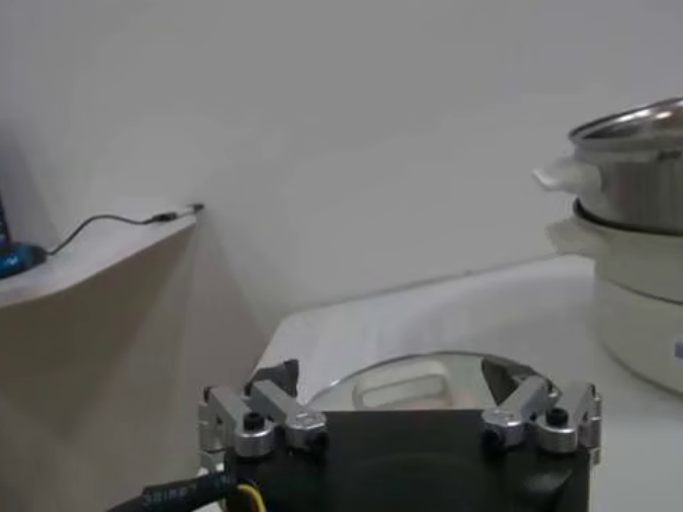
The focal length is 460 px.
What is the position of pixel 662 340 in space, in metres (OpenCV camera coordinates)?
(0.260, 0.068, 0.355)

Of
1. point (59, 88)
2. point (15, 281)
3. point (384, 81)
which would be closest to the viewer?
point (15, 281)

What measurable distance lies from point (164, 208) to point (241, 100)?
0.232 m

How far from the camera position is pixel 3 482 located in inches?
40.89

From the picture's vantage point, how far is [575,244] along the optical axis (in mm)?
408

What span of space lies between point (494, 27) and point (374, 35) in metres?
0.177

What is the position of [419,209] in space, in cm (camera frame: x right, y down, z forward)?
(12.9, -7.7, 75.6)

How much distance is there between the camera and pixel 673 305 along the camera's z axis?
340 millimetres

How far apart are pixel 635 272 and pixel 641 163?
0.092 metres

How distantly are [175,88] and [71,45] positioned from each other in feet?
0.598

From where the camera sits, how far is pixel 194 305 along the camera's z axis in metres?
0.859

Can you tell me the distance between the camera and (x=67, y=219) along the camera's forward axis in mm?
849

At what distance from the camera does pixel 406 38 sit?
0.688 metres

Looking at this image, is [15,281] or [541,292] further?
[541,292]

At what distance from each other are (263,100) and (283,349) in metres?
0.393

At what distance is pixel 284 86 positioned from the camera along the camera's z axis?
73.4 cm

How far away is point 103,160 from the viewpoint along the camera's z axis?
0.809 meters

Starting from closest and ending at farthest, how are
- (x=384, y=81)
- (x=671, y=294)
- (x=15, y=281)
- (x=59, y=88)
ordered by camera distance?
(x=671, y=294) → (x=15, y=281) → (x=384, y=81) → (x=59, y=88)

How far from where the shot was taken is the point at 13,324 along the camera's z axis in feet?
3.018

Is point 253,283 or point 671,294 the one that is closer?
point 671,294

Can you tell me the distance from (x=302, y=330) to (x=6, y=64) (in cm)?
66.1

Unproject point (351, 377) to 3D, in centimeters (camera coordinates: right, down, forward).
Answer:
(1.2, 14.4, 54.3)

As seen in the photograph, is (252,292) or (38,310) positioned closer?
(252,292)
